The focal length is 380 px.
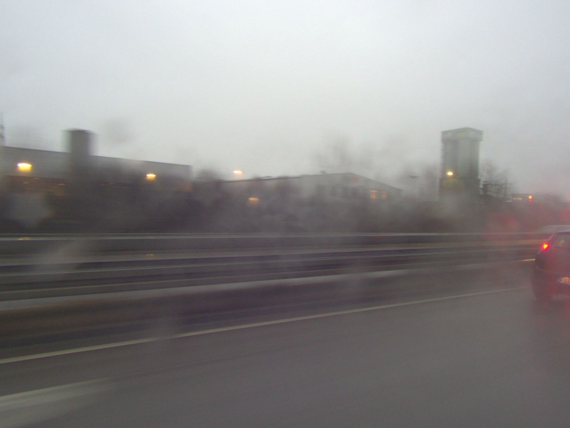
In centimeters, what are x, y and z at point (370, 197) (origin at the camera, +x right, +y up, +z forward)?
(692, 126, 3154)

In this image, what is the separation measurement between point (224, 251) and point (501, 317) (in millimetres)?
4698

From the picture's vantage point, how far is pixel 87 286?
5.05 meters

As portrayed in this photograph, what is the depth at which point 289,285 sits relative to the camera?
24.0 ft

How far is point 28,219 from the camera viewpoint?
16.4 meters

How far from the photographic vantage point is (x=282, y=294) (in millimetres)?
6772

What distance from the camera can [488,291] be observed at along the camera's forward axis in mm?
6766

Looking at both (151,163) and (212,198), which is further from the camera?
(151,163)

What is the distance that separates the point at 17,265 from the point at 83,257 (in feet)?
2.89

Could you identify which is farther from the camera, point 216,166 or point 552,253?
point 216,166

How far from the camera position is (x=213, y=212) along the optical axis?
71.2ft

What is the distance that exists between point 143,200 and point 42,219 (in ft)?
15.2

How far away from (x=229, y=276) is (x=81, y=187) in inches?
597

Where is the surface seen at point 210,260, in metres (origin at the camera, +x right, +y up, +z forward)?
(-1.34, -0.81, 6.77)

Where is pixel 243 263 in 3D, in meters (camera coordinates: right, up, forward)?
(-0.71, -0.79, 6.36)

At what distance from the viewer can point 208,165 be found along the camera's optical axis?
25738mm

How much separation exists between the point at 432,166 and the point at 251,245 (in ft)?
94.2

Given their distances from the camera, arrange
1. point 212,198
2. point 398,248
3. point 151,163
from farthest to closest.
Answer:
1. point 151,163
2. point 212,198
3. point 398,248

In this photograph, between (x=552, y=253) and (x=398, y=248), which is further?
(x=398, y=248)

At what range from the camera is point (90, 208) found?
20.7 metres

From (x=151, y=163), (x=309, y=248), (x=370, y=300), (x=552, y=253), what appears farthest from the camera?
(x=151, y=163)

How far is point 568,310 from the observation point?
5797mm

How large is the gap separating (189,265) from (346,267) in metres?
3.17
